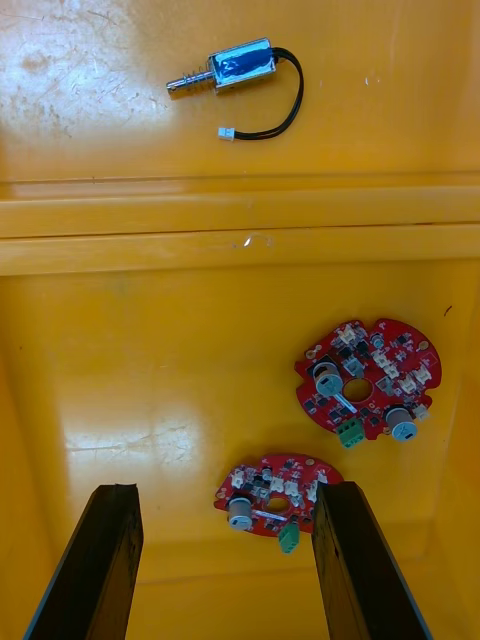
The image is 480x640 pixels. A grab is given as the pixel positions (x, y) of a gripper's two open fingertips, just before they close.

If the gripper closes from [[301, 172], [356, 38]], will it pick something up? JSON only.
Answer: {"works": false, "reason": "misses"}

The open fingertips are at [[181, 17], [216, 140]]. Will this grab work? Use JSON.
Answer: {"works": true}

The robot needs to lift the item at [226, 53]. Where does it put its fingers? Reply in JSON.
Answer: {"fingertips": [[228, 26], [241, 112]]}

